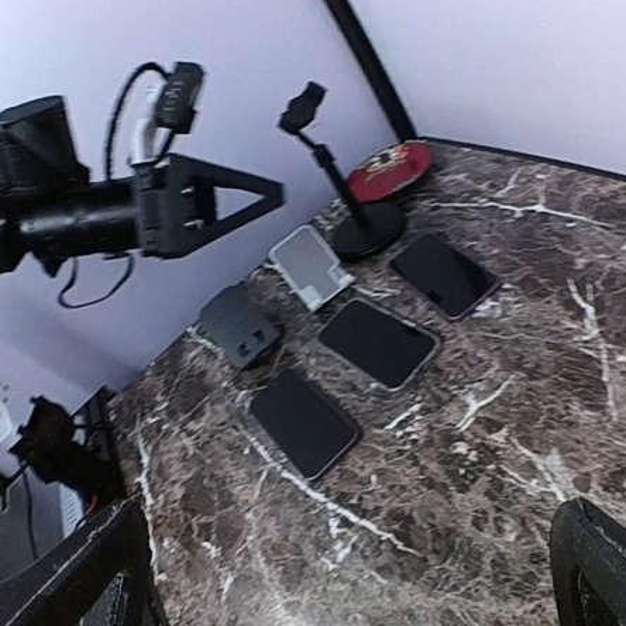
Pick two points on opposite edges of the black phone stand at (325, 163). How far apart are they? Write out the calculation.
Actual size: about 22.5 cm
Edge pixels: (288, 105), (381, 252)
Size in pixels = sqrt((381 - 288)^2 + (252 - 105)^2) = 174 px
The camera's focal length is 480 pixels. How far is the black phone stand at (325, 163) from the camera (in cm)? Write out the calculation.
Distance from the camera = focal length * actual size / size in pixels = 480 * 22.5 / 174 = 62.1 cm
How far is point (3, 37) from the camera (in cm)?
49.6
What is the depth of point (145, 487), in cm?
53.3
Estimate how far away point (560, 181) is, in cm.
56.8
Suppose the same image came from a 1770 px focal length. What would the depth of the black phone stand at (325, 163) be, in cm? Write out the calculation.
Distance from the camera = focal length * actual size / size in pixels = 1770 * 22.5 / 174 = 228.9 cm
